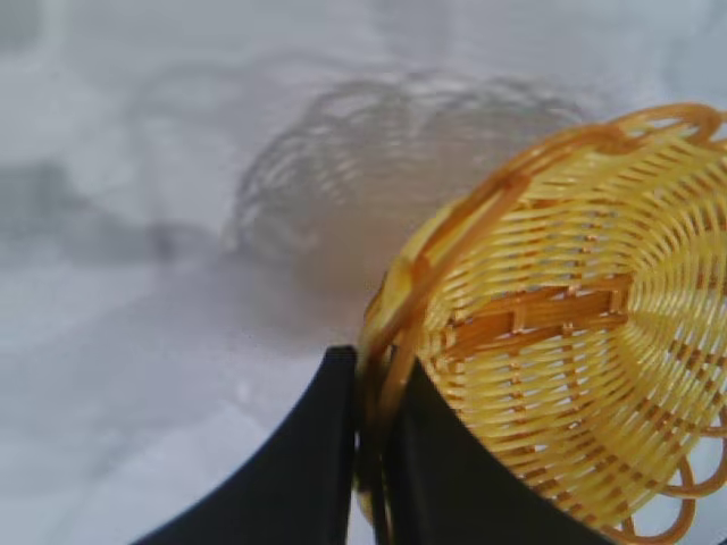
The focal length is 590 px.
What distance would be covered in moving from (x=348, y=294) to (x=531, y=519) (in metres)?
0.119

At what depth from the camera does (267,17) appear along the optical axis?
0.149m

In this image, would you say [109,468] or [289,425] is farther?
[109,468]

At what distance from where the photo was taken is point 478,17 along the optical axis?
0.178 metres

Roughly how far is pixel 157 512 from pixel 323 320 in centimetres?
6.9

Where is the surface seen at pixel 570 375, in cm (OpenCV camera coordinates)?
(6.4, 3.8, 18.9)

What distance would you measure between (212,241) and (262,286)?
2.0cm

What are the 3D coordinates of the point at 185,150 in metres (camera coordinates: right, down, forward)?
(-0.046, -0.026, 0.145)

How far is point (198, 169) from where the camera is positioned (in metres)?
0.148

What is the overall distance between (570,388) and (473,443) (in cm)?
11.4

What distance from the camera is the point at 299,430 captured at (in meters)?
0.087

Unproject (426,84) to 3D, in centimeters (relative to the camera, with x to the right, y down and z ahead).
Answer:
(1.7, -5.2, 17.5)

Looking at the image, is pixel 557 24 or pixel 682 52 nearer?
pixel 557 24

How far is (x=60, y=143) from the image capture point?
129 millimetres

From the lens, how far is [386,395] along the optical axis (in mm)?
98

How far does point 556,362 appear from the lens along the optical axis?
7.31 inches

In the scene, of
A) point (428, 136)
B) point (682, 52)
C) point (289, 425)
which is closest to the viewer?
point (289, 425)

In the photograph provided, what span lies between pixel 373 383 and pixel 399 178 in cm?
8.9

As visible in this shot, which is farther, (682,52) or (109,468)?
(682,52)

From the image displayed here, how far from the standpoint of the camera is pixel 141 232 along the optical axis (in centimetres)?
14.3

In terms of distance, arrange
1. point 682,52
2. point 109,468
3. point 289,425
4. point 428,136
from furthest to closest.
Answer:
point 682,52
point 428,136
point 109,468
point 289,425

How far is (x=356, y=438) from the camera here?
85mm

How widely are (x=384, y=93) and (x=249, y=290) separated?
68mm
